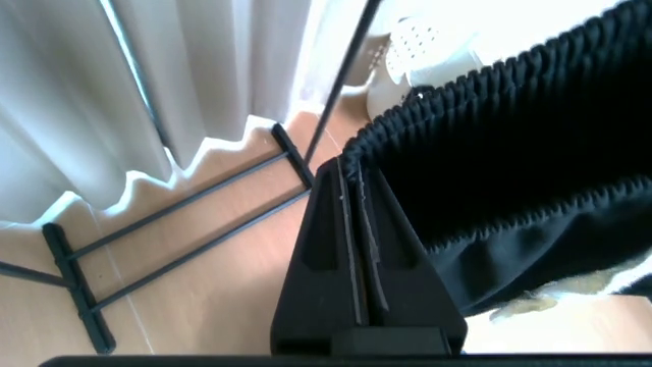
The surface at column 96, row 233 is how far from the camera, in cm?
Somewhere near 97.7 centimeters.
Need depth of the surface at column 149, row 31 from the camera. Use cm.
It's roughly 59.3 centimeters from the lens.
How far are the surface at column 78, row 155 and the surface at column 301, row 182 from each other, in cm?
Straight line: 64.6 centimeters.
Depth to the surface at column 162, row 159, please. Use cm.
The depth is 96.2 centimeters.
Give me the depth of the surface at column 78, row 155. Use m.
Somewhere near 0.780 meters.
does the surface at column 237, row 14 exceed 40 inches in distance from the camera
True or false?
False
